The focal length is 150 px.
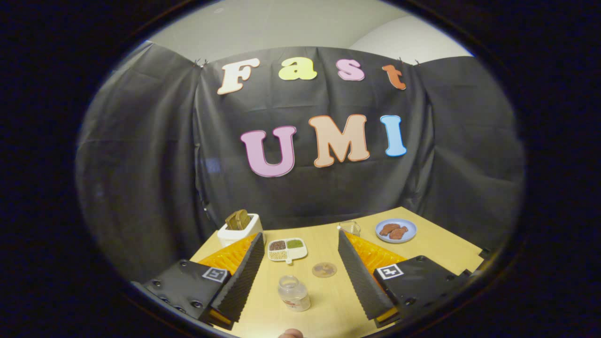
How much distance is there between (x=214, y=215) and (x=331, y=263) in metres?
0.757

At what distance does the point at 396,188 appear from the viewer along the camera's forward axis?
3.083 ft

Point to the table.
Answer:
(436,247)

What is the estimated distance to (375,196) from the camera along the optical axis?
3.079ft

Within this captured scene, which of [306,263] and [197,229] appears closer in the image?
[306,263]

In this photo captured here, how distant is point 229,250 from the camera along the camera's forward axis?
100mm

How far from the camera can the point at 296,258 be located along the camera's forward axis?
0.498 metres

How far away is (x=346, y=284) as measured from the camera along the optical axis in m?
0.348

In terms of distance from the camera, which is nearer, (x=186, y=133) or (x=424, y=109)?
(x=186, y=133)

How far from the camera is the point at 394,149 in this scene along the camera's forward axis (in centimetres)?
90.6

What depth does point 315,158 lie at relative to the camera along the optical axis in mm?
852

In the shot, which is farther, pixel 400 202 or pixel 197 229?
pixel 400 202

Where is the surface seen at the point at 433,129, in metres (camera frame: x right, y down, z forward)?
(1.030, -0.422, 0.865)

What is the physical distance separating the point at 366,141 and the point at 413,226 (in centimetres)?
62.2

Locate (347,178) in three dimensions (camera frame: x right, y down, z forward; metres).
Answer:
(0.252, 0.022, 0.893)

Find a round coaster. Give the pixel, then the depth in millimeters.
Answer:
(324, 269), 431 millimeters

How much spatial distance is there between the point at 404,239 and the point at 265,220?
0.764 metres

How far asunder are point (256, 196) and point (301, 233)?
356 mm

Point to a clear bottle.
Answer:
[294, 293]

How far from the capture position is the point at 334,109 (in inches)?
32.15
